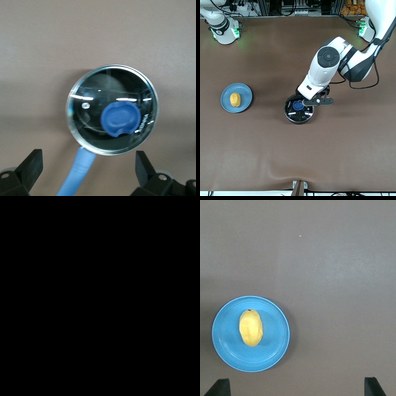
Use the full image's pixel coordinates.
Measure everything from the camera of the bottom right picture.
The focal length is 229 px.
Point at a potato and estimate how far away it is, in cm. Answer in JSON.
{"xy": [251, 327], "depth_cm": 53.9}
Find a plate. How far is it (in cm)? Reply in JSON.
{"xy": [277, 334], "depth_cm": 59.7}
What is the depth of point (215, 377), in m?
0.608
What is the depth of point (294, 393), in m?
0.617
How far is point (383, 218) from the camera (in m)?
0.594
